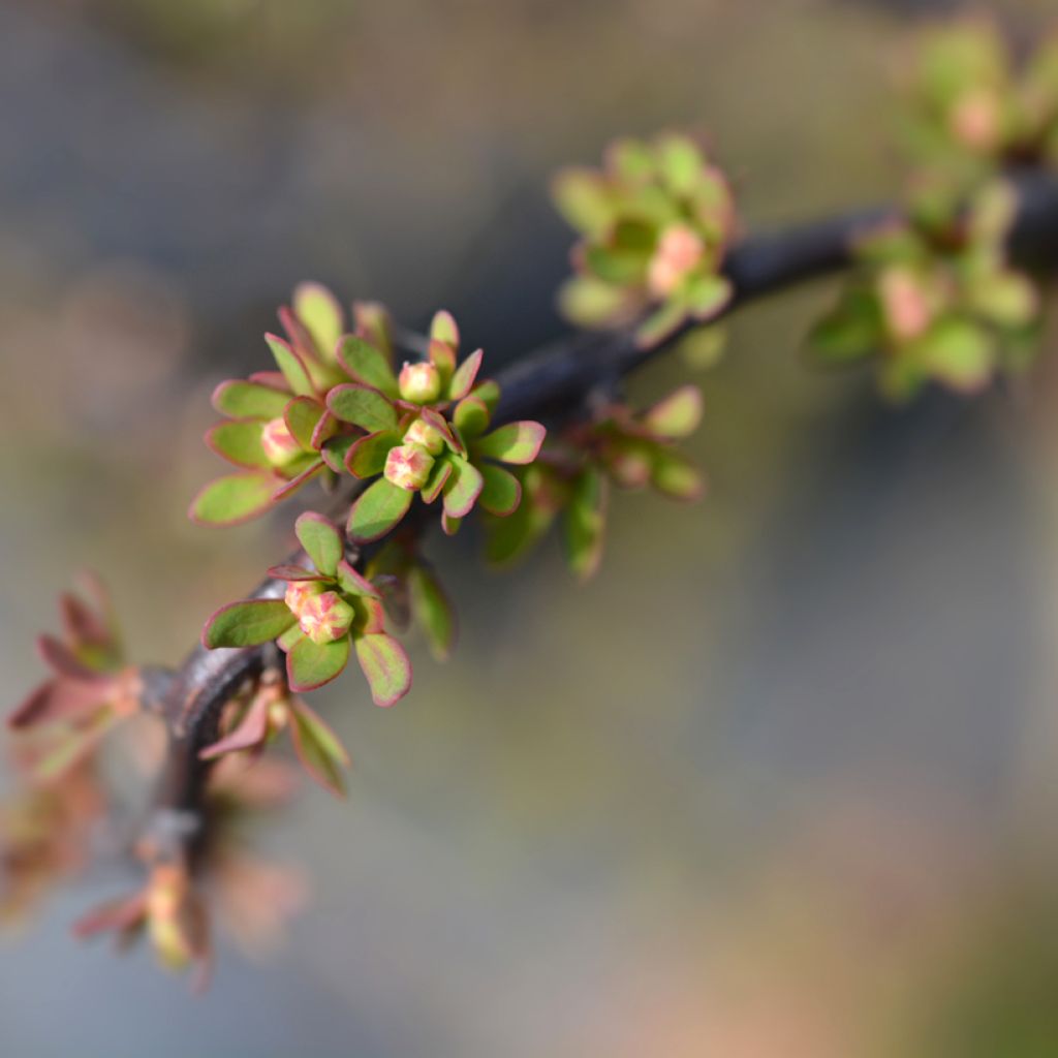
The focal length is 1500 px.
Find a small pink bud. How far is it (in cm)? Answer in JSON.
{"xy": [674, 258], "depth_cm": 12.7}
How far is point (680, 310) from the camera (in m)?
0.126
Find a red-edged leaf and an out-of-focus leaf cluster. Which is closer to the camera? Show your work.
Red-edged leaf: at (318, 748), depth: about 10.8 cm
Out-of-focus leaf cluster: at (647, 237), depth: about 13.1 cm
Comparison: 10.8 < 13.1
Answer: red-edged leaf
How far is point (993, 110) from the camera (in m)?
0.158
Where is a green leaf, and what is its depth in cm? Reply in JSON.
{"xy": [585, 524], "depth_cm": 11.7}
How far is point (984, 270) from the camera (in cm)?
14.3
